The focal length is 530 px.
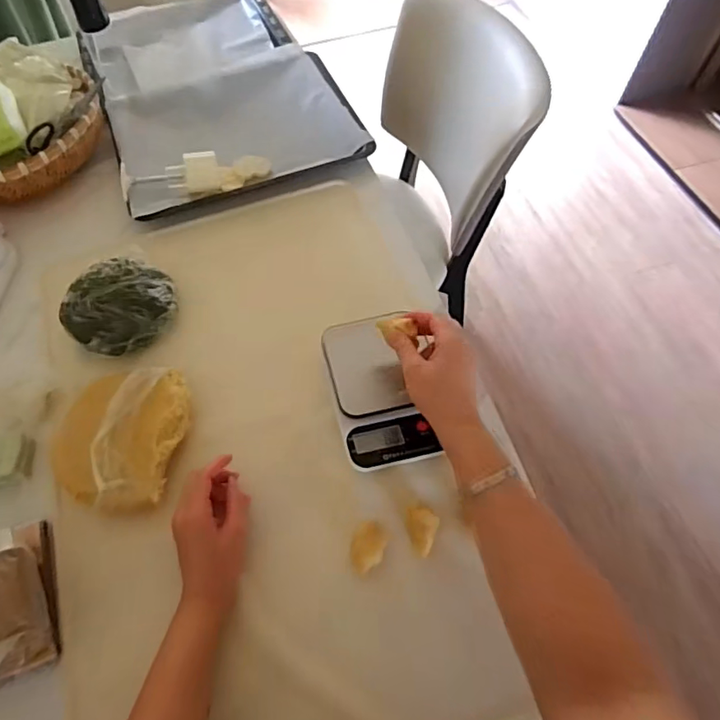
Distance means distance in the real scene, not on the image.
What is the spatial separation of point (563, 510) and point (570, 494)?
1.67 inches

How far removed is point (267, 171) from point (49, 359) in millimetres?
423

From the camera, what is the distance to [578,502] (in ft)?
4.39

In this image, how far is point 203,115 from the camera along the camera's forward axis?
2.762 feet

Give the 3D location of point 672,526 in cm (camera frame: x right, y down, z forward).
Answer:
(67.9, 35.9, 130.6)

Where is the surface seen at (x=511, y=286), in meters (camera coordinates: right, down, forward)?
(0.438, -0.228, 1.634)

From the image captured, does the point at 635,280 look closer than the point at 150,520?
No

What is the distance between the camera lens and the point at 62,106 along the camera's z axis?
2.369ft

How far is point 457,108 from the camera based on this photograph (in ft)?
3.18

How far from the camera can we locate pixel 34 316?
0.66 meters

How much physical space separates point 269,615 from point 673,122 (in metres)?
2.13

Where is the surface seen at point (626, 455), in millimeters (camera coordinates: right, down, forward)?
(601, 211, 1331)

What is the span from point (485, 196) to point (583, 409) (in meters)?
0.70

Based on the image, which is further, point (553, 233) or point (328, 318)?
point (553, 233)

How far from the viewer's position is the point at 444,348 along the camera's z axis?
0.52 metres

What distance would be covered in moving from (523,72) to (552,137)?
1220 mm

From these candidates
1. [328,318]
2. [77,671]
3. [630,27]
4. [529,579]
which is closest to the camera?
[529,579]

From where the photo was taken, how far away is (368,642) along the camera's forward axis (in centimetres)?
53.7

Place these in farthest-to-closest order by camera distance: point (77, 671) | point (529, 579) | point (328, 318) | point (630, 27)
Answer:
1. point (630, 27)
2. point (328, 318)
3. point (77, 671)
4. point (529, 579)

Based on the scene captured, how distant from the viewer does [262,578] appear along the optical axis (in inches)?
21.60

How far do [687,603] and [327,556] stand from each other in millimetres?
1029

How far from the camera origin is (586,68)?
6.729 feet
